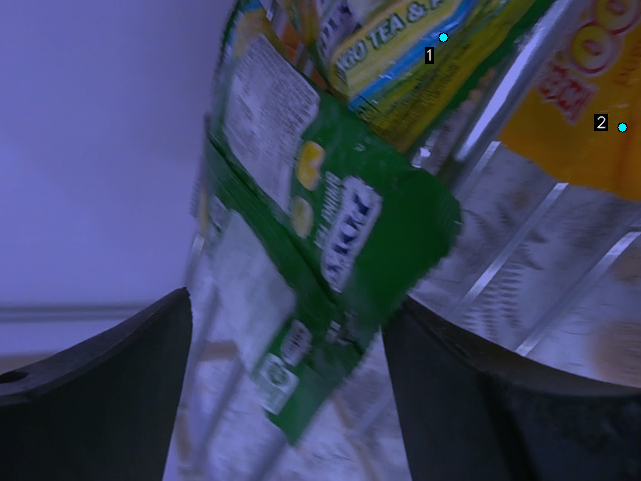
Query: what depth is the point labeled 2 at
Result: Depth: 8 inches.
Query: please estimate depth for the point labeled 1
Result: 4 inches.
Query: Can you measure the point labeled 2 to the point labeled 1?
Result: approx 5 inches
